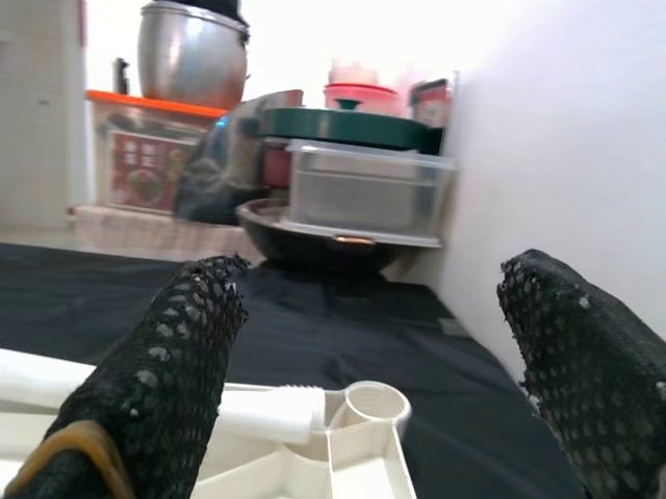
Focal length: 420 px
How far does the round corner socket @ <373, 400> sit from the spot at pixel <324, 415> in cm? Number only. -> 5.9
How far does the spot at pixel <296, 232> sit from the spot at pixel <267, 219> in cm? Number only. -> 8.4
How far does the spot at pixel <246, 116> sit from the spot at pixel <237, 104> in cm? Number only. -> 11.6
How far does the spot at pixel <309, 121> sit from the spot at pixel <245, 140> in cm? Number only. -> 39.1
Which is farther away in this picture, the spot at pixel <324, 415> or the spot at pixel <237, 104>? -> spot at pixel <237, 104>
